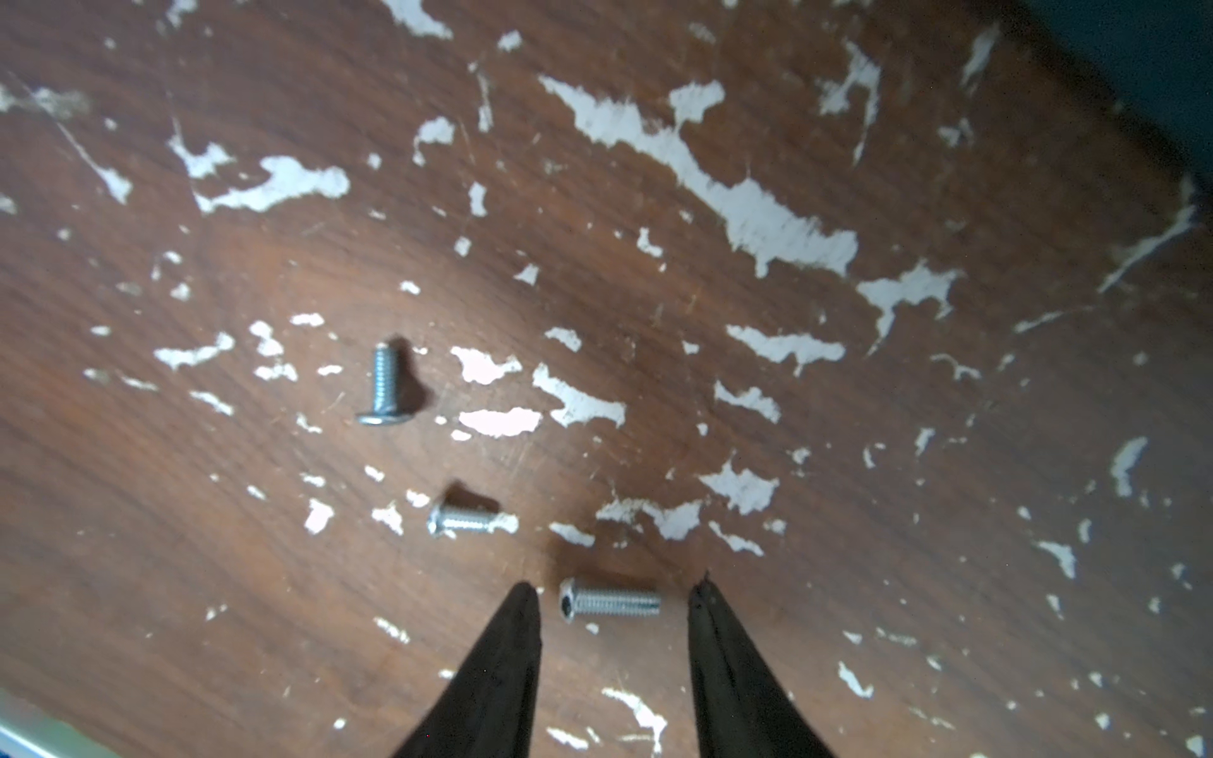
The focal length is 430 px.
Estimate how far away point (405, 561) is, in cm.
10.8
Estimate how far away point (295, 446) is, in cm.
10.3
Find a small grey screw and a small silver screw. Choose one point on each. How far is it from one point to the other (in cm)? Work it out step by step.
Small grey screw: pixel (579, 601), depth: about 9.9 cm
Small silver screw: pixel (448, 517), depth: about 9.8 cm
Difference in the image plane: about 3.5 cm
Depth difference = 9.9 - 9.8 = 0.1 cm
Straight-line distance = sqrt(difference in the image plane^2 + depth difference^2) = sqrt(3.5^2 + 0.1^2) = 3.5 cm
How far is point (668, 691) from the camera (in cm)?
11.0
